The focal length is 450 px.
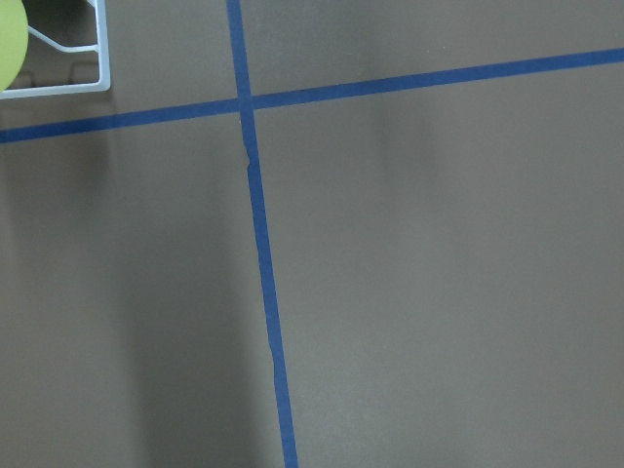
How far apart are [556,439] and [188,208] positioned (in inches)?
12.71

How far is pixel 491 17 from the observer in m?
0.33

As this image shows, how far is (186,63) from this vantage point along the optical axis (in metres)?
0.33

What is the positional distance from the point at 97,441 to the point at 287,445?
142 millimetres

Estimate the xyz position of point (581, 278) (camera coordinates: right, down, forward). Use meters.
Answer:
(0.198, 0.034, 0.331)

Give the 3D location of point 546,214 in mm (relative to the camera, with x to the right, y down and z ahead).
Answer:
(171, -13, 330)

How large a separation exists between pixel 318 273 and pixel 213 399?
0.12 m

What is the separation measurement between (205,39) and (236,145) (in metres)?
0.08

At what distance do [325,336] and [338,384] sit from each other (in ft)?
0.12

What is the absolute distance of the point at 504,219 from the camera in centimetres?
33.0

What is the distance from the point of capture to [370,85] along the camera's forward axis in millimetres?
328

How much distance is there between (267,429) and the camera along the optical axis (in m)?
0.34

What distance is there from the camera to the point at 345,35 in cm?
32.7

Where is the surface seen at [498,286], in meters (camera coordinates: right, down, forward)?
(0.137, 0.040, 0.332)

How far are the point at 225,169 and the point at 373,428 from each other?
0.22 meters

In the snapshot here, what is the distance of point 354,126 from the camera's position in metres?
0.33

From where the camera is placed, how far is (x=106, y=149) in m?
0.33

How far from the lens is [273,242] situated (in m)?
0.33
